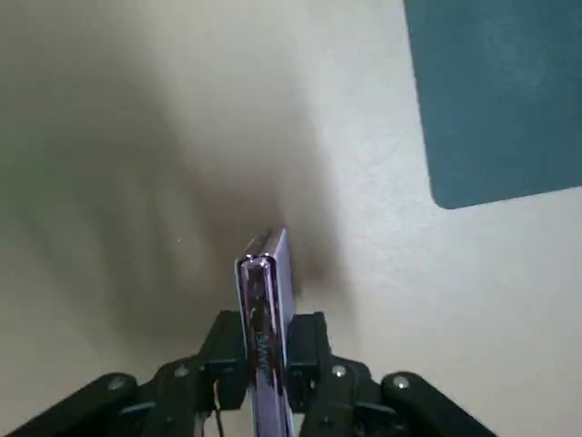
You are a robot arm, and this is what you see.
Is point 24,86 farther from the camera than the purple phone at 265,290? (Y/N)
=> Y
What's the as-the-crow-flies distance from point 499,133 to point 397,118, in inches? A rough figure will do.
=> 2 inches
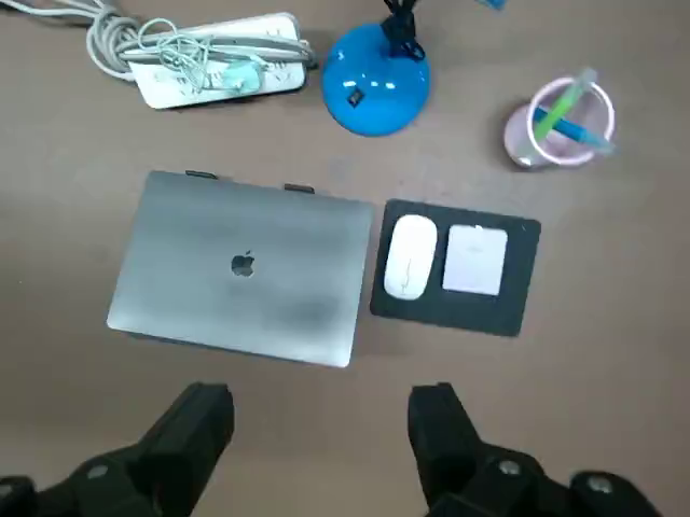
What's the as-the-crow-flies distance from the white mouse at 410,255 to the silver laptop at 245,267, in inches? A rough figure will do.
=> 8 inches
